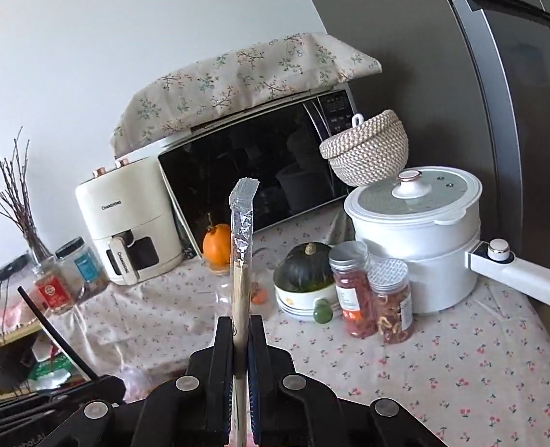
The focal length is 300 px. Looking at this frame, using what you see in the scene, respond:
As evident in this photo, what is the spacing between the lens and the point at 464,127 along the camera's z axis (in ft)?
1.721

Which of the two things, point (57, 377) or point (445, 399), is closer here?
point (445, 399)

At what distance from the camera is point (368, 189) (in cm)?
50.8

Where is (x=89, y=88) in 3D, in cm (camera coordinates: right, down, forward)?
(-56.7, -44.6, 73.7)

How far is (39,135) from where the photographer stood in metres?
0.720

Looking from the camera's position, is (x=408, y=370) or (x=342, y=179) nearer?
(x=408, y=370)

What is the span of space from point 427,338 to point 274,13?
100.0 cm

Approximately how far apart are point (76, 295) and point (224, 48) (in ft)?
2.822

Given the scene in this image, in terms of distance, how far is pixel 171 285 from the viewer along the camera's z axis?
692mm

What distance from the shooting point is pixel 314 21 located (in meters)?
0.852

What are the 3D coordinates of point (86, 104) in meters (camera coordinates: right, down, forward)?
(-0.579, -0.394, 0.747)

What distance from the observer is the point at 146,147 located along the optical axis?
696mm

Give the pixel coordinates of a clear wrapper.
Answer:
(242, 248)

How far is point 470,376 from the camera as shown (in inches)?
11.33

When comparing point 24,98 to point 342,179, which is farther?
point 24,98

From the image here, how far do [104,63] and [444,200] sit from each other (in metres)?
0.970

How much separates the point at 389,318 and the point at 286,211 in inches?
14.19

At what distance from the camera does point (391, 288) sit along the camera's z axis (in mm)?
359
